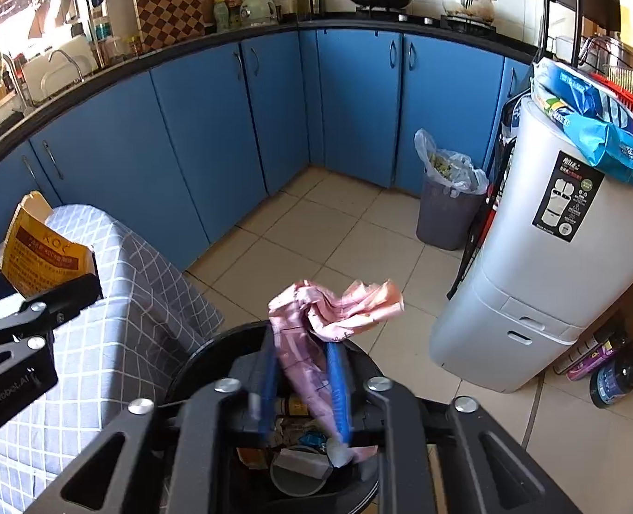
(1) closer one? the crumpled pink wrapper at (x=331, y=306) / the surface at (x=395, y=133)
Solution: the crumpled pink wrapper at (x=331, y=306)
(2) ok so the surface at (x=296, y=201) and the surface at (x=157, y=296), which one is further away from the camera in this shot
Solution: the surface at (x=296, y=201)
(3) Quick one: depth of the surface at (x=395, y=95)?
Solution: 96.2cm
